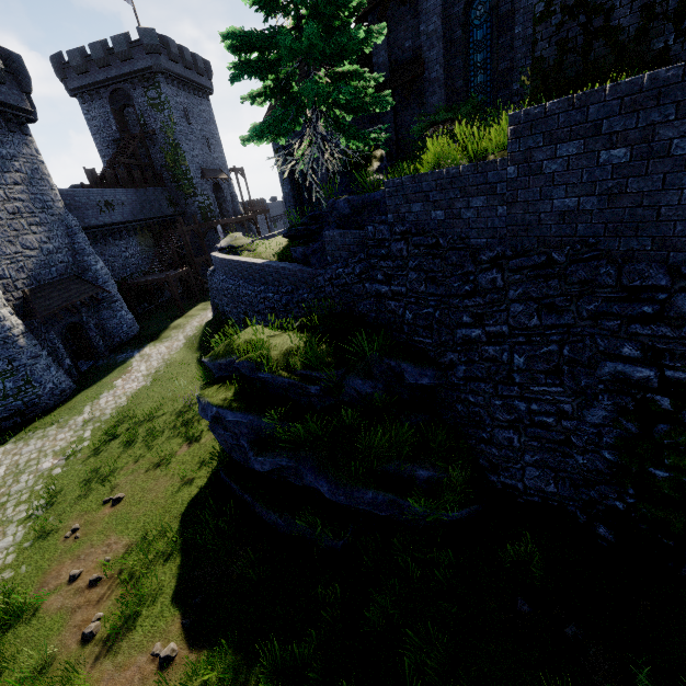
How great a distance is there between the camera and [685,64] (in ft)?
12.7

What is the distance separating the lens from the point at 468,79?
43.2 feet

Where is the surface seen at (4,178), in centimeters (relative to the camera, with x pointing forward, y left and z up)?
(1835, 1755, 854)

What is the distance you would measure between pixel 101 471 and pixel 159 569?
216 inches

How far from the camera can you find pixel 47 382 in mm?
17276

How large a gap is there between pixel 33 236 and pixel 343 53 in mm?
19714

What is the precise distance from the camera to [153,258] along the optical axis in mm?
31021

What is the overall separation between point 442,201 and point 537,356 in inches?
138

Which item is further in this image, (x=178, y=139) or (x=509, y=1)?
(x=178, y=139)

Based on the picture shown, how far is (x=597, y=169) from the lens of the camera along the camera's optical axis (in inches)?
190

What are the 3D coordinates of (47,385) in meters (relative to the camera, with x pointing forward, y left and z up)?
(17.26, 14.51, -2.09)

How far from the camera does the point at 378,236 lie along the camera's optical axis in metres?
8.77

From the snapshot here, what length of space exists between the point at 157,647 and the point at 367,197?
422 inches

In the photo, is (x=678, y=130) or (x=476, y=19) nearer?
(x=678, y=130)

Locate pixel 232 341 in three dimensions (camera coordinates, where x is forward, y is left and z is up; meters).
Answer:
(10.82, 3.40, 0.04)

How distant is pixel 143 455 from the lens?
12.3 m

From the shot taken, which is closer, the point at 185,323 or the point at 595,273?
the point at 595,273

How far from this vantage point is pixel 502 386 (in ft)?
22.3

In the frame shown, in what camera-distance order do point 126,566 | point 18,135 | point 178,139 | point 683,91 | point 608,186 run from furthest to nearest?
point 178,139
point 18,135
point 126,566
point 608,186
point 683,91

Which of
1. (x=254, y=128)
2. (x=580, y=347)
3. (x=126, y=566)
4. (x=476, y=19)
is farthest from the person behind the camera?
(x=476, y=19)

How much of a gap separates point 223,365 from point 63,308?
16667mm

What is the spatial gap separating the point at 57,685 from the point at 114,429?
8.84 meters

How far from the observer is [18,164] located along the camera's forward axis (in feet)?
63.6
